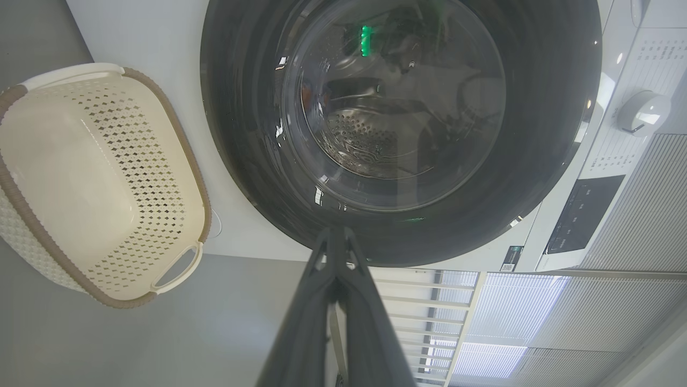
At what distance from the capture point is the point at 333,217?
0.411m

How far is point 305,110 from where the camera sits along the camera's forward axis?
1.212 ft
